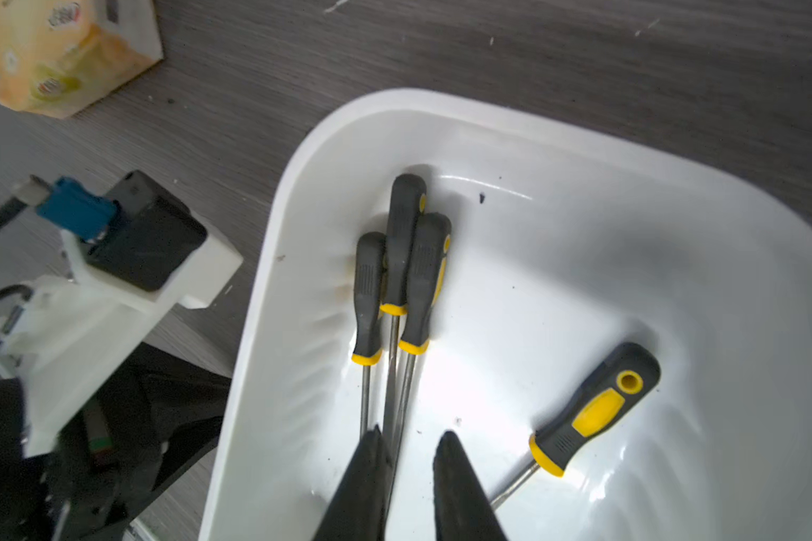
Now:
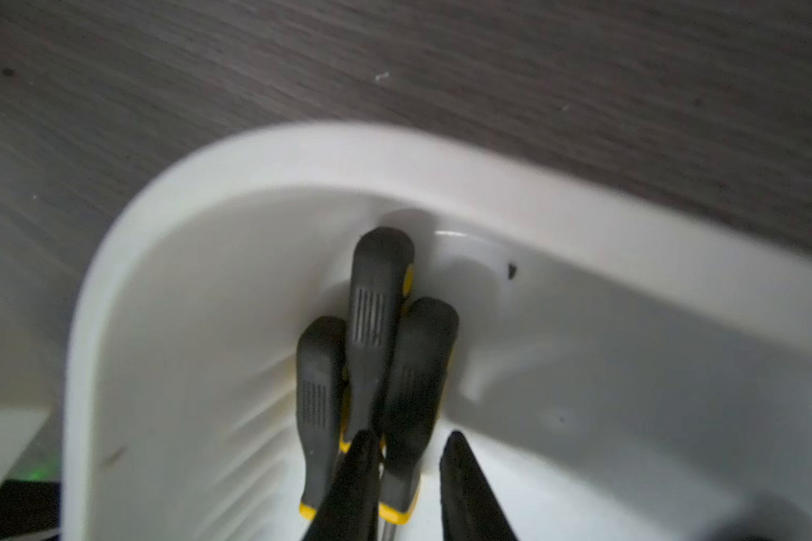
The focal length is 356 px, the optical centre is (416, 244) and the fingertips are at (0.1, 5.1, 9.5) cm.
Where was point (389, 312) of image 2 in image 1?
[411, 220]
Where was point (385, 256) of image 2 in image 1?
[410, 185]
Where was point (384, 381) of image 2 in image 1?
[408, 261]
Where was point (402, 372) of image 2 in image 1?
[418, 252]
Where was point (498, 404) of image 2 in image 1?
[475, 284]
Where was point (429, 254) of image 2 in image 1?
[434, 190]
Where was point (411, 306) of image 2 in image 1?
[423, 216]
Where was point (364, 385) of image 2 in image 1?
[395, 263]
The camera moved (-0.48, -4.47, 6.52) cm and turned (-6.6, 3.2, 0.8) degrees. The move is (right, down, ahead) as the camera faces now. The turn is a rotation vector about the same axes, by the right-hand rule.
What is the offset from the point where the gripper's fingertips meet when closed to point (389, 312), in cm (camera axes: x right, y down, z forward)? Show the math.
Match in image 1: (411, 220)
Lens distortion: small
Without the rotation = (411, 220) rotated by (6.6, -3.2, -0.8) degrees = (390, 178)
Shift in y = 178 − 312 = -134 px
Pixels from centre = 178 − 244 = -66 px
Depth = (focal length × move down − pixels from centre × move ahead) / shift = (356 × (-4.47) − (-66) × 6.52) / (-134) = (-1591.32 − (-430.32)) / (-134) = -1161 / (-134) = 8.7 cm
Right of the camera ≈ -0.6 cm
Down from the camera ≈ 1.5 cm
Offset = (right, down, depth) − fingertips = (-0.6, 1.5, 8.7) − (0.1, 5.1, 9.5) = (-0.7, -3.6, -0.8) cm
If I closed now, would that point be between the fingertips? no
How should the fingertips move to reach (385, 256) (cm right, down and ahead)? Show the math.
Match in image 1: (410, 185)
Lens distortion: small
Without the rotation = (410, 185) rotated by (6.6, -3.2, -0.8) degrees = (388, 142)
Shift in y = 142 − 256 = -114 px
Pixels from centre = 142 − 244 = -102 px
Depth = (focal length × move down − pixels from centre × move ahead) / shift = (356 × (-4.47) − (-102) × 6.52) / (-114) = (-1591.32 − (-665.04)) / (-114) = -926.28 / (-114) = 8.1 cm
Right of the camera = (x − centre x) × depth / focal length = (385 − 416) × 8.1 / 356 = -0.7 cm
Down from the camera = (y − centre y) × depth / focal length = (256 − 244) × 8.1 / 356 = 0.3 cm
Offset = (right, down, depth) − fingertips = (-0.7, 0.3, 8.1) − (0.1, 5.1, 9.5) = (-0.8, -4.8, -1.4) cm
If I closed now, would that point be between the fingertips? no
